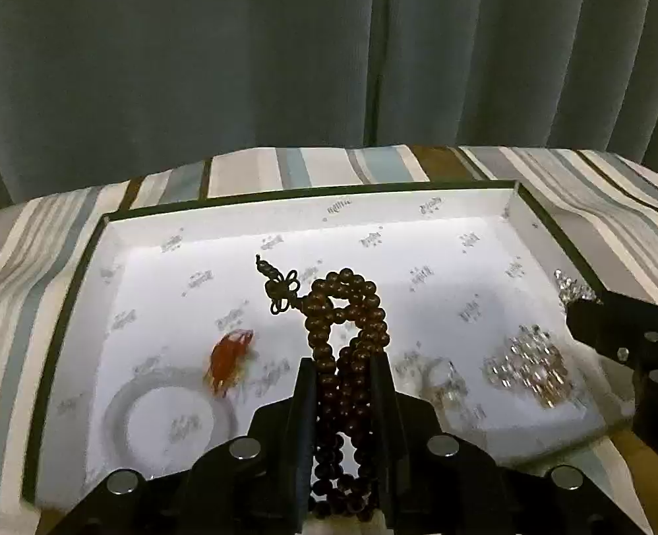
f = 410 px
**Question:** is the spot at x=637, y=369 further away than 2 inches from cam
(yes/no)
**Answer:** Yes.

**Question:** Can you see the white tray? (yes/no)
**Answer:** Yes.

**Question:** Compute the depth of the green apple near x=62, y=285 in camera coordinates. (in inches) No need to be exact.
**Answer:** I can't spot any green apple.

